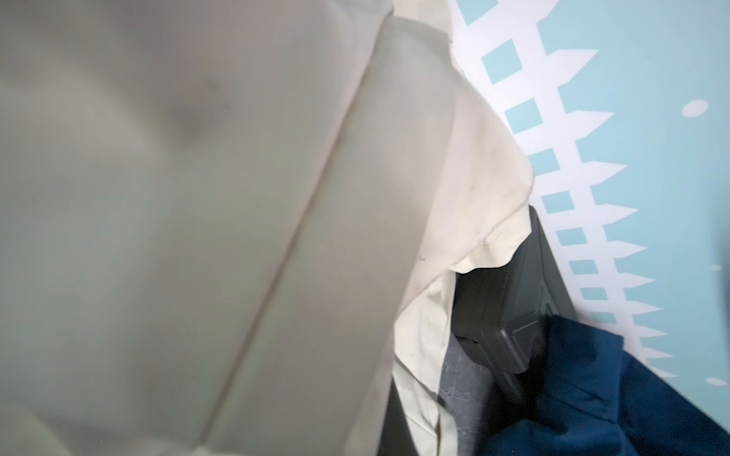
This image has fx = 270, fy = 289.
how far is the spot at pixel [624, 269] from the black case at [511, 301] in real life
0.229 m.
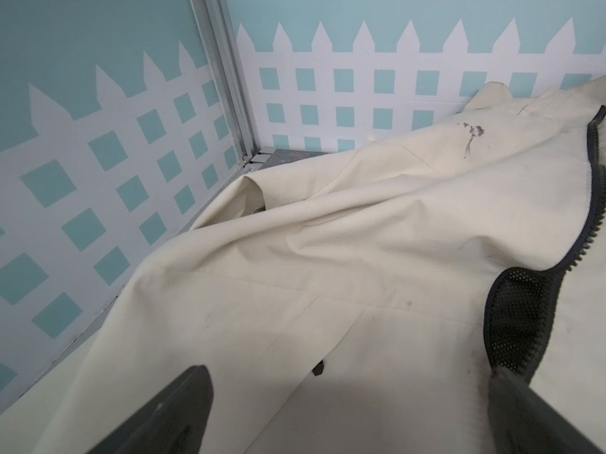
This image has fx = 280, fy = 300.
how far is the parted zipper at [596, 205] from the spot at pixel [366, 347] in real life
0.149 m.
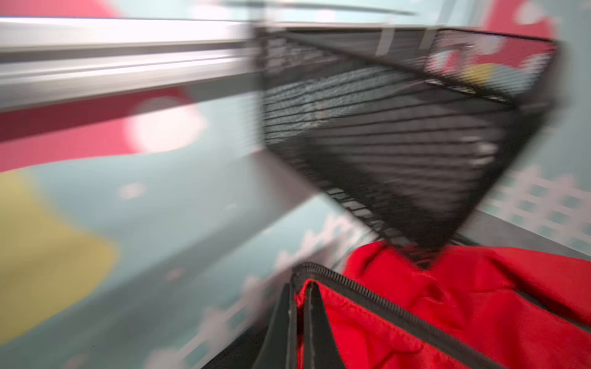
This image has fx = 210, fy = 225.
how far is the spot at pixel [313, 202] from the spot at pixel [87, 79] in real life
0.292 m.
